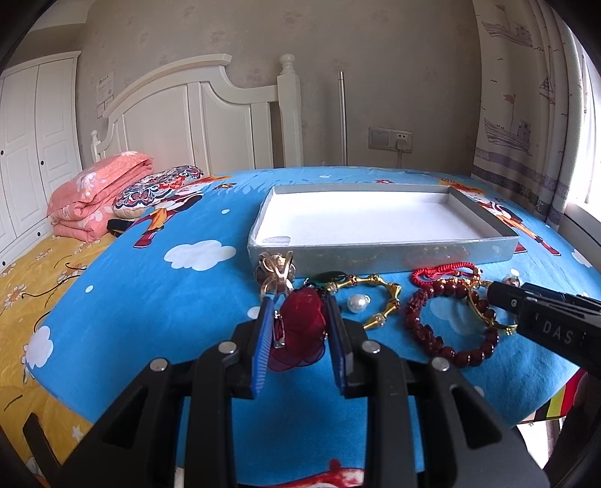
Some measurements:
Tell me if the grey tray at x=376, y=255 is nearer to the camera than 8cm.
1) No
2) Yes
1
How far does the red flower hair clip at x=301, y=325 lie from the point of view of this shot?
1) 10.5cm
2) 14.8cm
1
Need the closer of the spot at pixel x=318, y=438 and the gold clip at x=276, y=272 to the camera.
1) the gold clip at x=276, y=272
2) the spot at pixel x=318, y=438
2
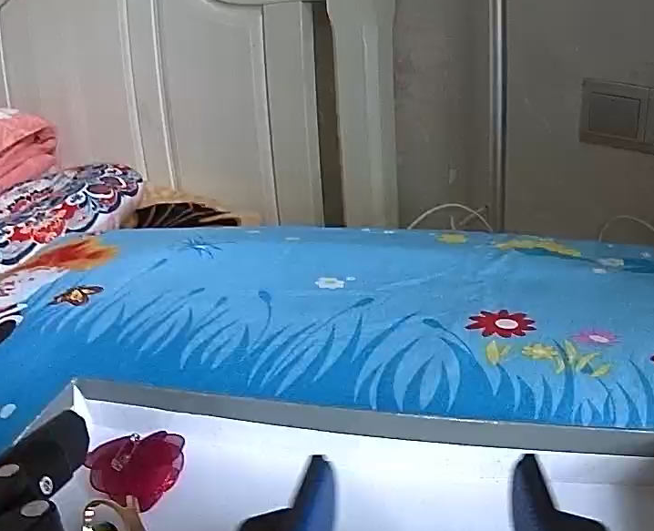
Tell me if the spot at pixel x=434, y=97 is nearer to the camera than 200cm.
1) No
2) Yes
2
How far does the spot at pixel x=186, y=278 lie from the point of view of this shot?
1) 43.9cm
2) 81.9cm
1
Need the closer of the spot at pixel x=495, y=5 and the spot at pixel x=635, y=333 to the camera.
1) the spot at pixel x=495, y=5
2) the spot at pixel x=635, y=333
2
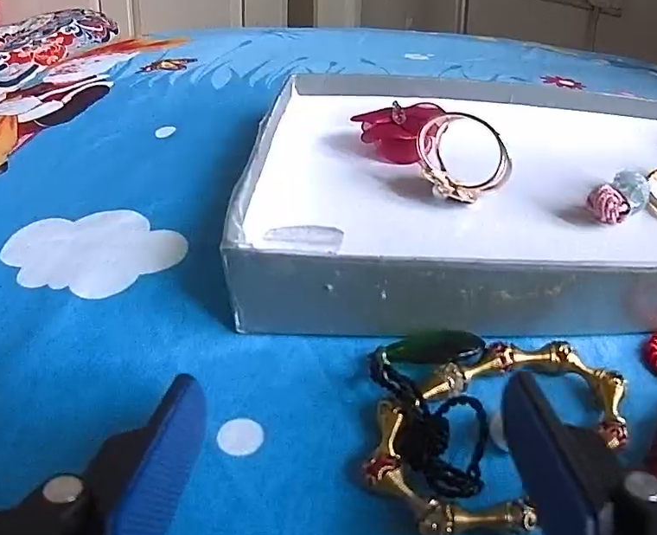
Tell me if the blue cartoon-print bedsheet at x=11, y=355 is nearer to the camera than 9cm.
1) No
2) Yes
1
How far does the green oval pendant at x=435, y=351 lie from the point of view of this shot?
1) 27.2cm
2) 15.4cm
2
Need the closer of the spot at pixel x=214, y=223 and the spot at pixel x=615, y=80 to the camera.
1) the spot at pixel x=214, y=223
2) the spot at pixel x=615, y=80
1
